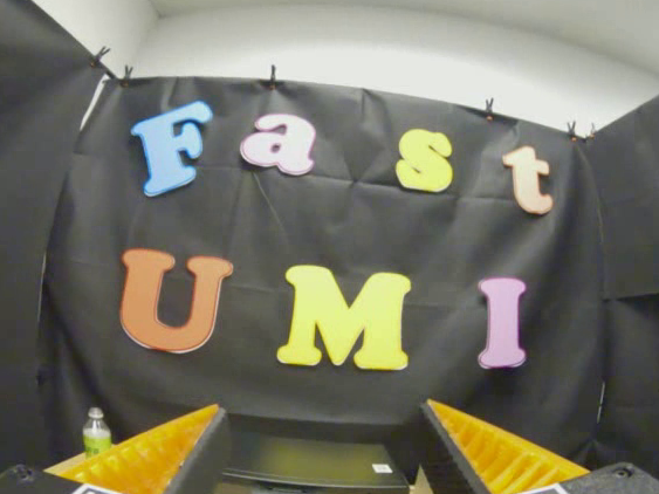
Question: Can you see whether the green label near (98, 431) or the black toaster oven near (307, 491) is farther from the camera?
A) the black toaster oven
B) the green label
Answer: B)

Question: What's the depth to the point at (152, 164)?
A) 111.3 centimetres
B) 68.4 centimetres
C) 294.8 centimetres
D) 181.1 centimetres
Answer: A)

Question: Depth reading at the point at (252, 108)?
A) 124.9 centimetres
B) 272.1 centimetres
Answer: A)

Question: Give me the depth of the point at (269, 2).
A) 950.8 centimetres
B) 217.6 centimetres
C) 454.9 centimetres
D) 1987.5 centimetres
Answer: B)

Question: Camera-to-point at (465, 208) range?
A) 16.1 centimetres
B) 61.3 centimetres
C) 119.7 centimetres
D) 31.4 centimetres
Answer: C)

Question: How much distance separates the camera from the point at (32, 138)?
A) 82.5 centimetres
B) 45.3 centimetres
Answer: A)

